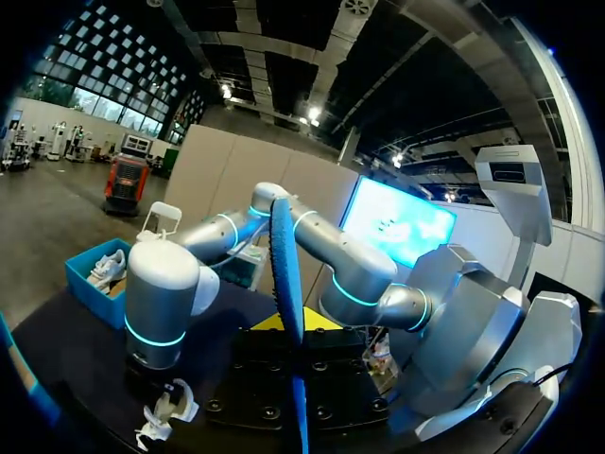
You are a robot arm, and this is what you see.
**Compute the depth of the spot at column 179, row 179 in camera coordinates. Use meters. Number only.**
2.318

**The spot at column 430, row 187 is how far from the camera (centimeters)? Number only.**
651.4

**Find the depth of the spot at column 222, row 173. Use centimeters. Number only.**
233.1

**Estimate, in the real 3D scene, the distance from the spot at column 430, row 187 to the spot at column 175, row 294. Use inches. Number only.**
332.3

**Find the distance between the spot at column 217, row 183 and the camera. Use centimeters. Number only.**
234.9

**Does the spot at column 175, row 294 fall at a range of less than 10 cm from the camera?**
No

